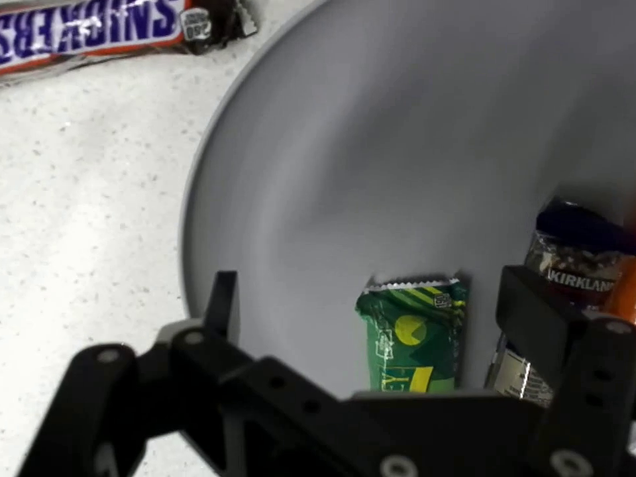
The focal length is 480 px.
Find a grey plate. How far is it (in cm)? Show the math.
Position in the image: (424, 110)
Edge pixels: (186, 198), (628, 198)
Size in the image = 628 − 186 = 442 px
Physical size ≈ 19.9 cm
Depth = focal length × physical size / size in the image = 480 × 19.9 / 442 = 21.6 cm
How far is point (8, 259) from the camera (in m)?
0.236
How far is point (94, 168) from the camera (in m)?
0.222
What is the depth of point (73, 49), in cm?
17.9
